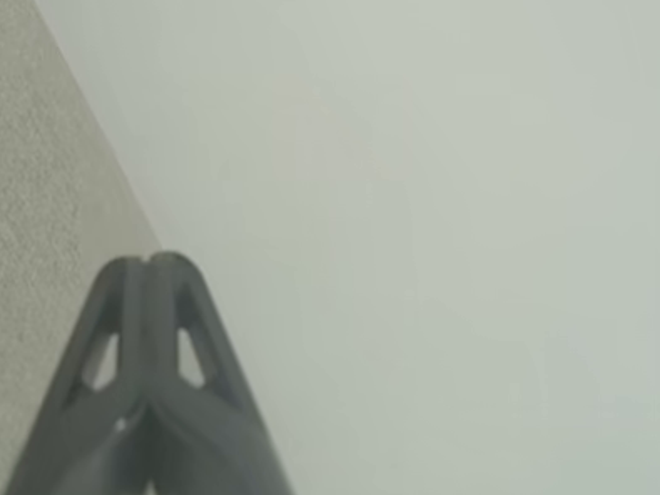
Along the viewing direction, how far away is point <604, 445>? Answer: 35 inches
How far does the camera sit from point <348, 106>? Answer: 26 inches
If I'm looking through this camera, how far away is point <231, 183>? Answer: 27 inches
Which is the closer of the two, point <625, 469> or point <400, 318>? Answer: Point <400, 318>
